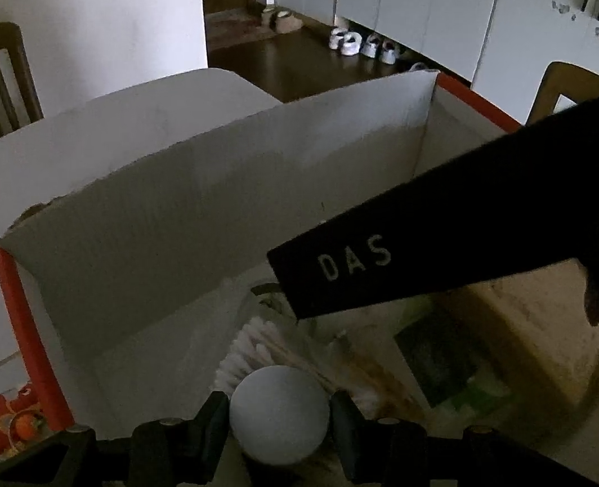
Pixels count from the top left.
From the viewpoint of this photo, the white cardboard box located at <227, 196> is 9 inches away.
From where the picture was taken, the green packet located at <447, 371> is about 8 inches away.
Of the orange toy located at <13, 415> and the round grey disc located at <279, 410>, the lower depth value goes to the round grey disc.
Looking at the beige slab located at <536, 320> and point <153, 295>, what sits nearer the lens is the beige slab located at <536, 320>.
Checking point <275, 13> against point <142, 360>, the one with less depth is point <142, 360>.
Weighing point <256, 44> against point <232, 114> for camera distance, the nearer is point <232, 114>.
